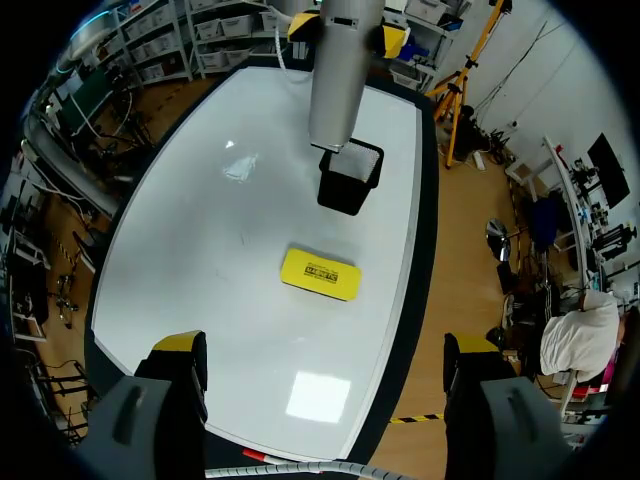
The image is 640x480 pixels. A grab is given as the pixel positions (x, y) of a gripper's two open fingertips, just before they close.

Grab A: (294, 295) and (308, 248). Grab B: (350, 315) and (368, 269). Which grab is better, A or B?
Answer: A

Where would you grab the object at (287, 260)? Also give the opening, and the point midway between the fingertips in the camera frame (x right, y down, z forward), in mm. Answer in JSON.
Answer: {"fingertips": [[313, 300], [326, 255]], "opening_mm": 70, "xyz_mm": [-8, 47, 307]}

